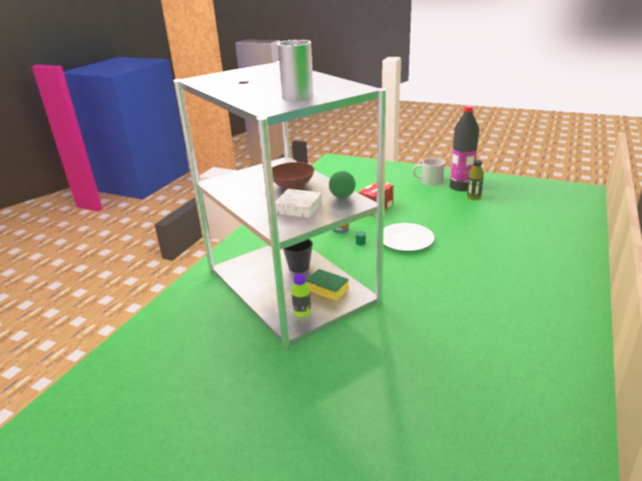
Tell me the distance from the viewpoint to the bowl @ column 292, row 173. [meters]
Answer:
1.38
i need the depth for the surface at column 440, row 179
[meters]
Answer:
1.99
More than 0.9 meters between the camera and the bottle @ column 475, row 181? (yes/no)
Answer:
Yes
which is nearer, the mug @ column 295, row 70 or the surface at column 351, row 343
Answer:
mug @ column 295, row 70
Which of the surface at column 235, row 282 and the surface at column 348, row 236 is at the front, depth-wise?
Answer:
surface at column 235, row 282
